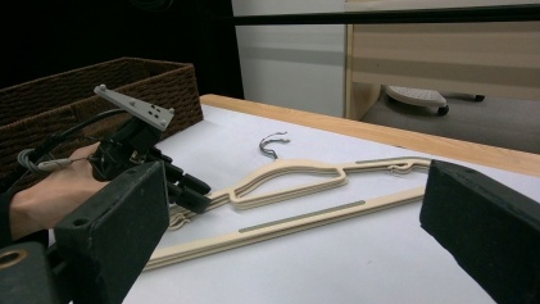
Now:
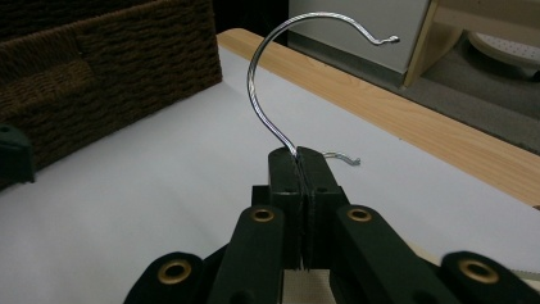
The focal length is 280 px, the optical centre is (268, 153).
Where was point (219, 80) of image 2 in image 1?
[202, 118]
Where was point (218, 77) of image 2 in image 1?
[201, 117]
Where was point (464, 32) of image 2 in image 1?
[382, 88]
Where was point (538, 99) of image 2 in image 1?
[444, 127]
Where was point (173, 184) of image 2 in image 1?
[184, 166]
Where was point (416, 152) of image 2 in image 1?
[321, 132]
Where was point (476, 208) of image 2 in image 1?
[350, 147]
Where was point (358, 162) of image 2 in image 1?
[289, 140]
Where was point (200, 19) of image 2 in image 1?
[188, 82]
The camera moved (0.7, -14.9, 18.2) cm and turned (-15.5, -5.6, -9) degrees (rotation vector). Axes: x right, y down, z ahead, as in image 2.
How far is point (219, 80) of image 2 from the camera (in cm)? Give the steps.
In image 1: (202, 118)
Lens distortion: small
Corrected for the turn = (202, 118) rotated by (15.5, 5.6, 9) degrees = (239, 29)
Parallax in y = 29 − 80 = -51 px
Pixels from centre = 29 − 153 = -124 px
Depth = (focal length × move down − pixels from centre × move ahead) ÷ parallax = (280 × (-14.9) − (-124) × 18.2) ÷ (-51) = (-4172 − (-2256.8)) ÷ (-51) = -1915.2 ÷ (-51) = 37.6 cm
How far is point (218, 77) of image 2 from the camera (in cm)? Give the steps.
In image 1: (201, 117)
Lens distortion: small
Corrected for the turn = (201, 117) rotated by (15.5, 5.6, 9) degrees = (238, 28)
Parallax in y = 28 − 77 = -49 px
Pixels from centre = 28 − 153 = -125 px
Depth = (focal length × move down − pixels from centre × move ahead) ÷ parallax = (280 × (-14.9) − (-125) × 18.2) ÷ (-49) = (-4172 − (-2275)) ÷ (-49) = -1897 ÷ (-49) = 38.7 cm
